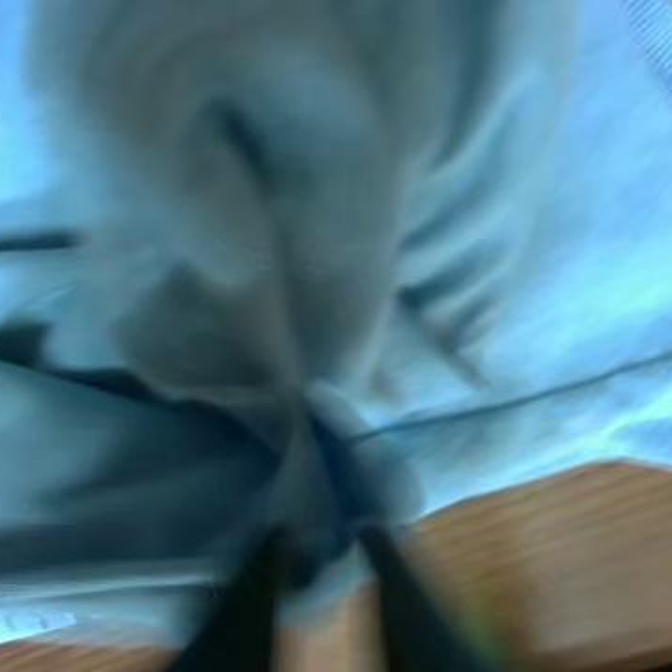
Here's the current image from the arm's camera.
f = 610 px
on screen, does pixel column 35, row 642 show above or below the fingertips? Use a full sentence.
In the image, pixel column 35, row 642 is below the fingertips.
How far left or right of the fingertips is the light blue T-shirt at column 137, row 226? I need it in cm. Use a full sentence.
Measured left/right from the fingertips, the light blue T-shirt at column 137, row 226 sits 4.1 cm to the left.
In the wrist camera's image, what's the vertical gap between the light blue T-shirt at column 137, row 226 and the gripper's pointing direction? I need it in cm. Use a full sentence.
Measured in the wrist cam image, the light blue T-shirt at column 137, row 226's vertical distance from the end effector's aim line is 3.8 cm up.
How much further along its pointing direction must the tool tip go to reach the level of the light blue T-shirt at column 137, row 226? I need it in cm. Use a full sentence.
The along-axis distance from the fingertips to the light blue T-shirt at column 137, row 226 works out to 5.7 cm.
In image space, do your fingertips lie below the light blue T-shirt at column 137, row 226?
Yes.
